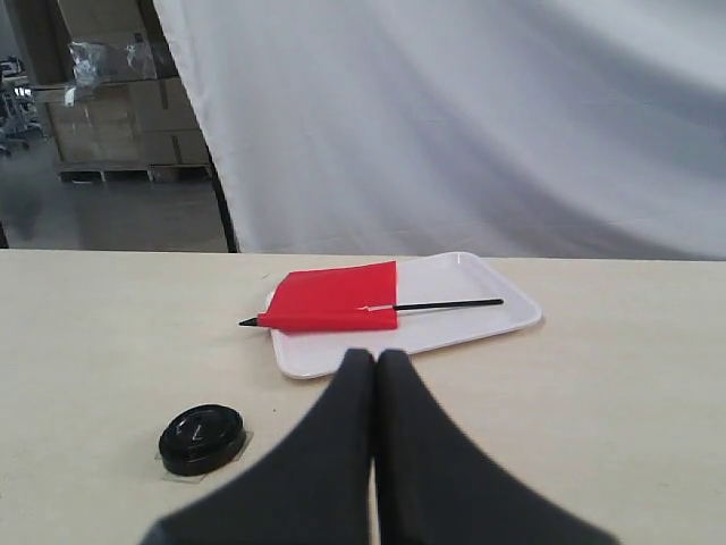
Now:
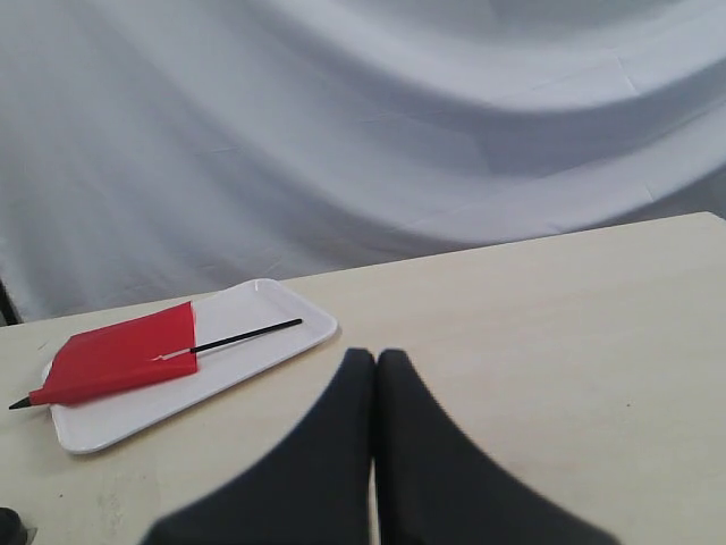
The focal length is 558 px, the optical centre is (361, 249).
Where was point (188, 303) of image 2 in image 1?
[393, 263]
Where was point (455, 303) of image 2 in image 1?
[683, 318]
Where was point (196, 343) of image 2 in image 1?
[397, 302]
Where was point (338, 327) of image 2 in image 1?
[542, 317]
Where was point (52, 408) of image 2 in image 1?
[272, 332]
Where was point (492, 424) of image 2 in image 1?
[719, 460]
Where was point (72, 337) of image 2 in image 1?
[290, 273]
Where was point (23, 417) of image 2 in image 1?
[248, 333]
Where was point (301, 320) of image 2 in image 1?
[501, 301]
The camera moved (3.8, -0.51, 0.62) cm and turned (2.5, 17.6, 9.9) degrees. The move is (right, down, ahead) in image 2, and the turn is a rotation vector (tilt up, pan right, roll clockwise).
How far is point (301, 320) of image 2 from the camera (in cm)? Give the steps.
Same point in image 1: (501, 301)
Lens distortion: small
Without the rotation = (501, 301) rotated by (-2.5, -17.6, -9.9) degrees = (336, 314)
Shift in x = 336 - 301 = 35 px
Pixels from centre = 336 - 361 = -25 px
Depth = (focal length * move right - pixels from centre * move ahead) / shift = (558 * 3.8 - (-25) * 0.62) / 35 = (2120.4 - (-15.5)) / 35 = 2135.9 / 35 = 61.0 cm
